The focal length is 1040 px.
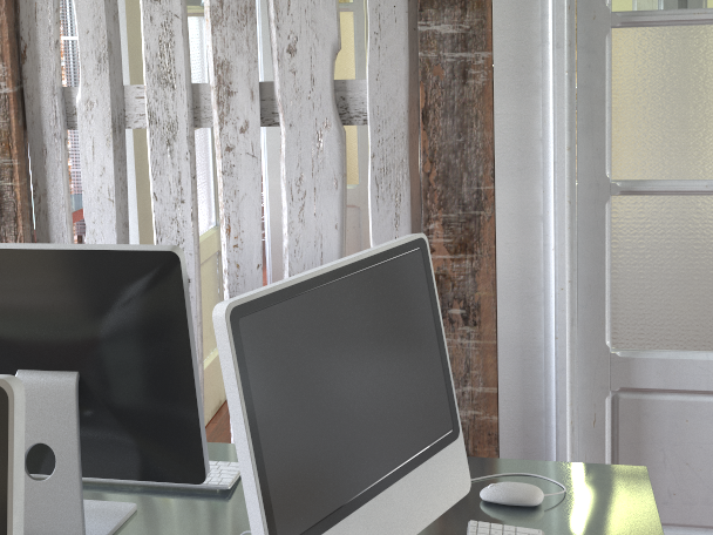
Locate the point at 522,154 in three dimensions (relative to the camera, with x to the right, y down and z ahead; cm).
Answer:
(41, -28, 256)

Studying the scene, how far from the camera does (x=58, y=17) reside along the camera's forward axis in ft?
8.93

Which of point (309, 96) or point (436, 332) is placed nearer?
point (436, 332)

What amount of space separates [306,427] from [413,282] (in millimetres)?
332

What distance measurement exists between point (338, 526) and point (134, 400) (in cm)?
44

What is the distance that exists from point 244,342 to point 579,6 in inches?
61.4

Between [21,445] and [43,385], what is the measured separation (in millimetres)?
643

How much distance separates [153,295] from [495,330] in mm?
1266

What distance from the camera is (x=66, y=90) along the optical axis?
278cm

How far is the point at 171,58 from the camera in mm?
2688

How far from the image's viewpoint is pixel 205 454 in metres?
1.74

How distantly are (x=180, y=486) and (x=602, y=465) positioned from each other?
2.50ft

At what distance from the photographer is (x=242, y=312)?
1.29 m

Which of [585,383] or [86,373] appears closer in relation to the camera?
[86,373]

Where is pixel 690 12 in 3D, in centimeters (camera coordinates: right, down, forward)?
(79, -61, 247)

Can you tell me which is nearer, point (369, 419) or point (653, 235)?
point (369, 419)

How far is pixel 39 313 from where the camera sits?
5.39 ft

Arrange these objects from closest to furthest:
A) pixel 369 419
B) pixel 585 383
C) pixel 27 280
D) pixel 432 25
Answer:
pixel 369 419
pixel 27 280
pixel 432 25
pixel 585 383

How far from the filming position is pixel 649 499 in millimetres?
1836

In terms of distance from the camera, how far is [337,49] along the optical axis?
2.61 meters

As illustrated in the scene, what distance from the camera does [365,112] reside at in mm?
2659

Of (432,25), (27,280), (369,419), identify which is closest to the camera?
(369,419)

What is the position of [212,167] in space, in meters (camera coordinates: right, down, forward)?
(-0.58, -0.40, 4.14)
